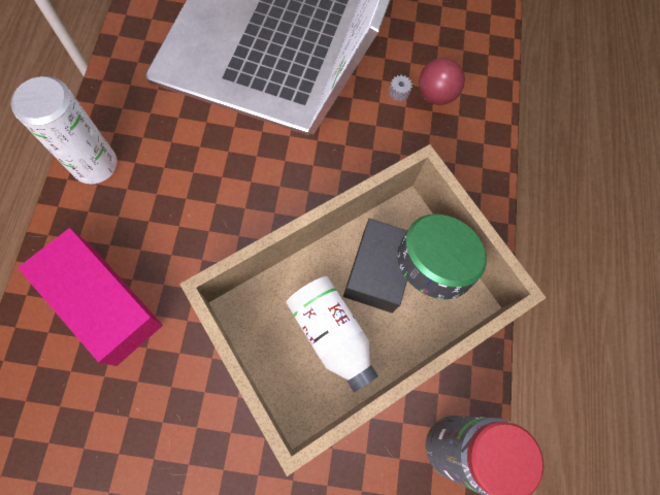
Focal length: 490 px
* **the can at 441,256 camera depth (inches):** 18.6
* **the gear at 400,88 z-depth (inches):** 24.4
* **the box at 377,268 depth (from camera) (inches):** 20.1
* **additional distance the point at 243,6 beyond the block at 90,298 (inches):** 6.7
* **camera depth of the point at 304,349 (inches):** 20.7
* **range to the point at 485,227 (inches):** 19.9
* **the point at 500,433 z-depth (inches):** 15.0
